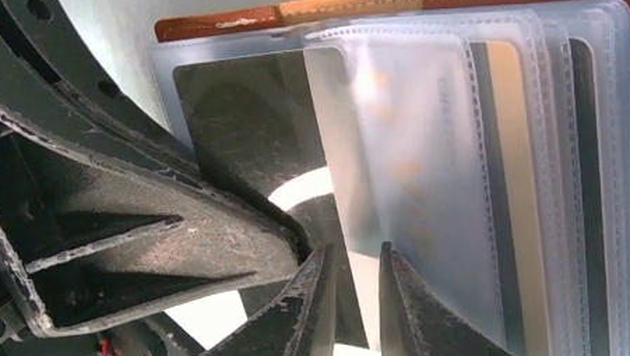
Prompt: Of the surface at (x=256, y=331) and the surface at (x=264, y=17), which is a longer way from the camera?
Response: the surface at (x=264, y=17)

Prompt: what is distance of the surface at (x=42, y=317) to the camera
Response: 7 in

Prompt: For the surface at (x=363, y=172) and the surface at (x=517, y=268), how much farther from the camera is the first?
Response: 1 in

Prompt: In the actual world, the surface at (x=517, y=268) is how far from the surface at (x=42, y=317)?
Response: 5 in

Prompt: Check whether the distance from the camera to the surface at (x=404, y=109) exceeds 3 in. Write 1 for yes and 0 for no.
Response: 1

